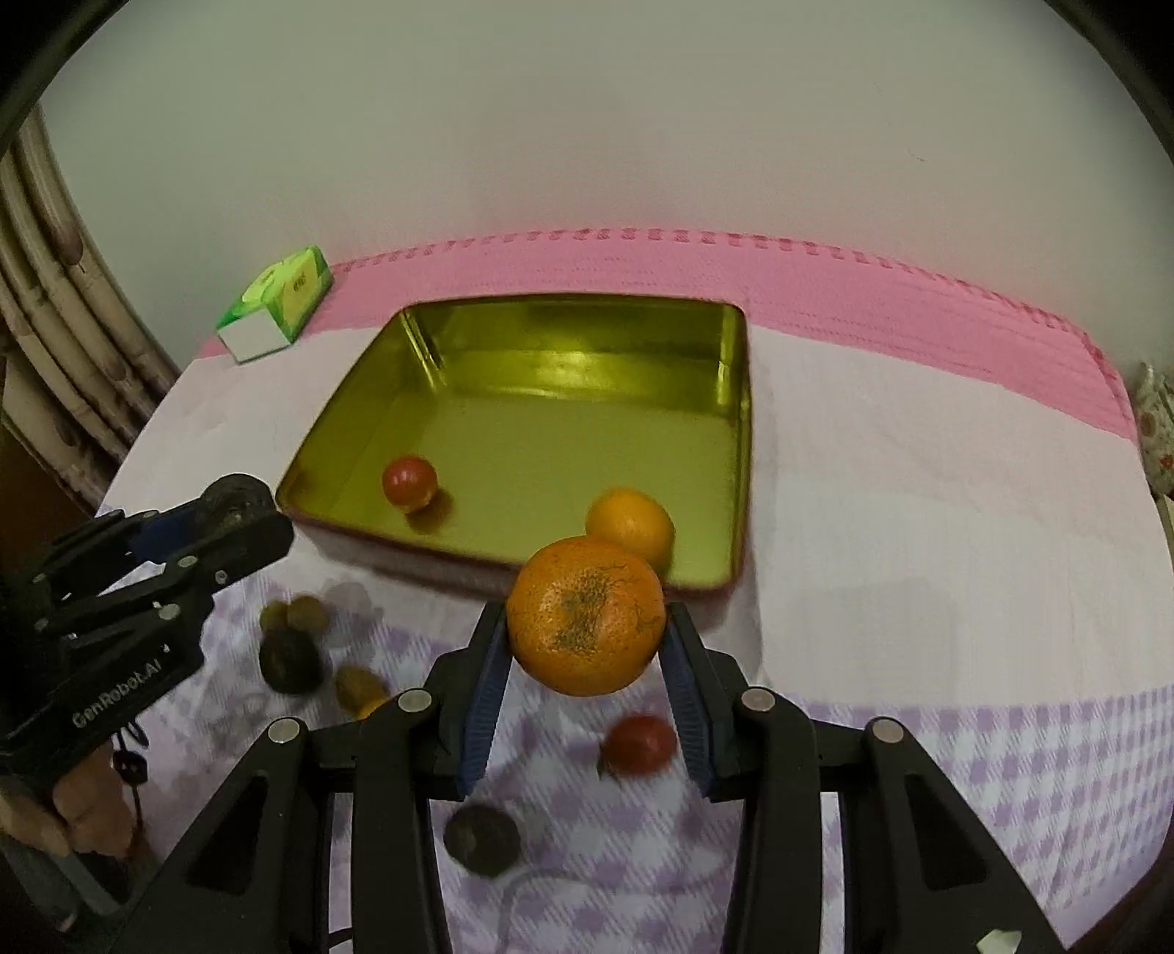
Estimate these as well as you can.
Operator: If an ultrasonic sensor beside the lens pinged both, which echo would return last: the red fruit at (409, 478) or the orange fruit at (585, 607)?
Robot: The red fruit
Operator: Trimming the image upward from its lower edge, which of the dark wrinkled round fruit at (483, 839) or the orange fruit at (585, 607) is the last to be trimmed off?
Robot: The orange fruit
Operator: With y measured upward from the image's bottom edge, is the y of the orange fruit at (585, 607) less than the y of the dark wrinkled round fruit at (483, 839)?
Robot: No
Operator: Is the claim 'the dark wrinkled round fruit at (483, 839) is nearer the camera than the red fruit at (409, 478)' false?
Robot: No
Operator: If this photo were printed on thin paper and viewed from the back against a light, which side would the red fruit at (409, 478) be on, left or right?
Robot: Right
